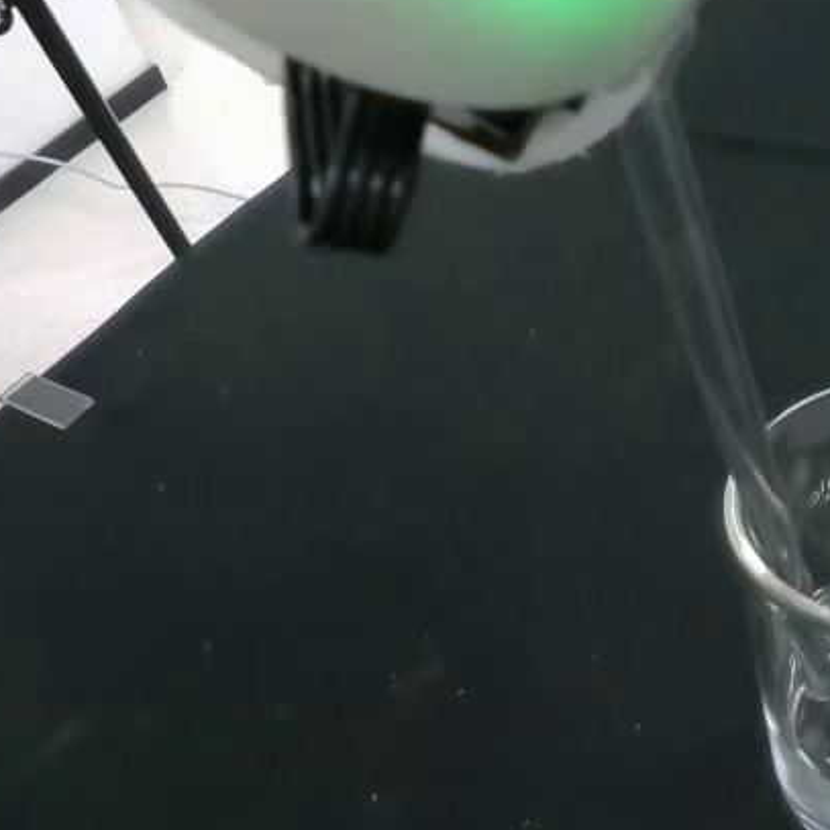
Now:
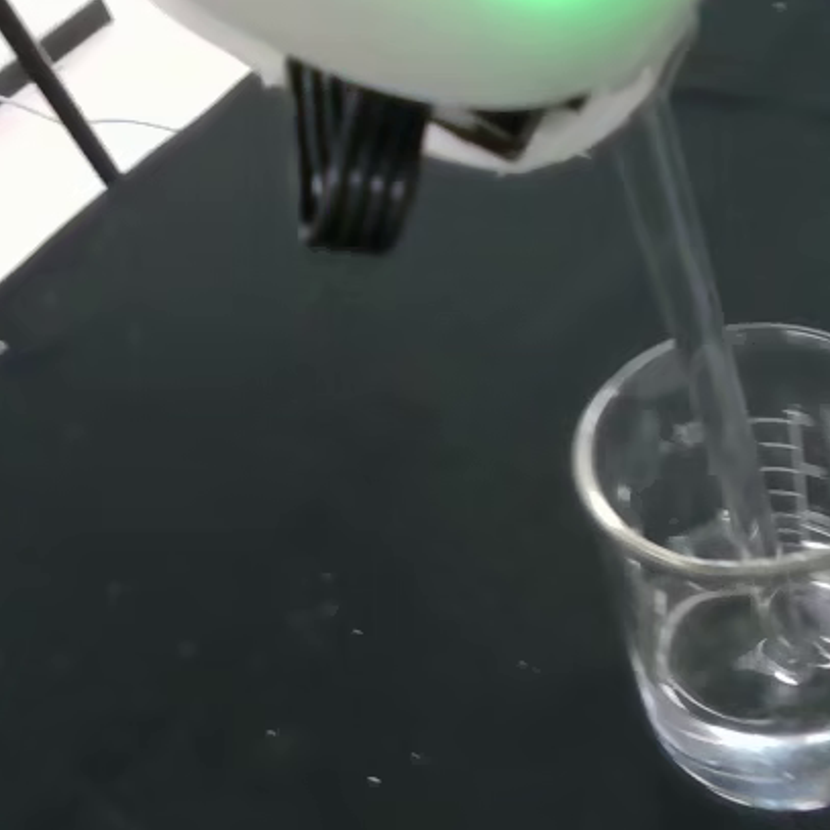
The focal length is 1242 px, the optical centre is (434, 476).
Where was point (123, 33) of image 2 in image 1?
[179, 97]
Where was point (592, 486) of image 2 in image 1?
[742, 532]
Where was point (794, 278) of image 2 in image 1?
out of view
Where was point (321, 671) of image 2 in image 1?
[425, 733]
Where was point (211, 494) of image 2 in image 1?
[305, 549]
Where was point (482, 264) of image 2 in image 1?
[576, 317]
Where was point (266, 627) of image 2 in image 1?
[366, 685]
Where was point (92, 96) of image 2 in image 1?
[150, 161]
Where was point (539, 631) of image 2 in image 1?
[654, 693]
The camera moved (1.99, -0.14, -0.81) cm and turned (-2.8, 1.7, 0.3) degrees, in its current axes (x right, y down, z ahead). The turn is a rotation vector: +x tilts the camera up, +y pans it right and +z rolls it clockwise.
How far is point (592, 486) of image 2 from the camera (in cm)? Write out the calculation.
Match in image 1: (742, 532)
Lens distortion: small
Without the rotation = (742, 532) rotated by (2.8, -1.7, -0.3) degrees = (703, 470)
Parallax in x = 703 - 592 = 111 px
Pixels from centre = 703 - 434 = 269 px
Depth = (focal length × move right - pixels from centre × move ahead) / parallax = (1242 × 1.99 - 269 × (-0.81)) / 111 = (2471.58 - (-217.89)) / 111 = 2689.47 / 111 = 24.2 cm
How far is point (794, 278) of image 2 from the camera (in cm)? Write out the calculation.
Match in image 1: out of view, so can't triangulate
Depth ≈ 41.4 cm
